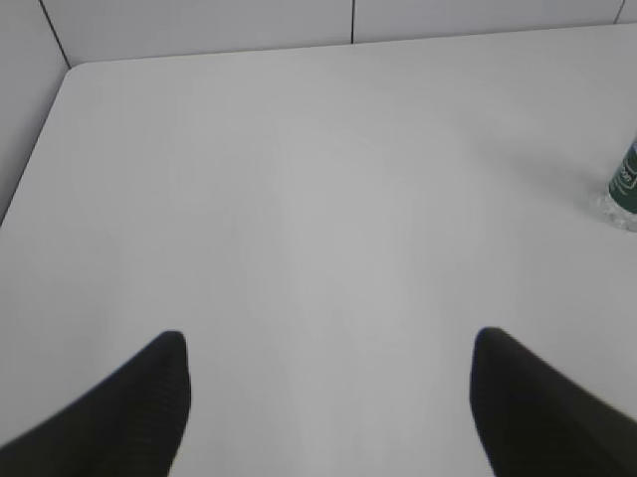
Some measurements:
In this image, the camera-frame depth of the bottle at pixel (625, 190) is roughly 447 mm.
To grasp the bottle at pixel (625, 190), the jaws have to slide right.
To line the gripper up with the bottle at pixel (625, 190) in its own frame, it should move 273 mm right and 58 mm down.
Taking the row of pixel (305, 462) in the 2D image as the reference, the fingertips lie above it.
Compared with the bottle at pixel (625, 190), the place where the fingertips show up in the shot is lower.
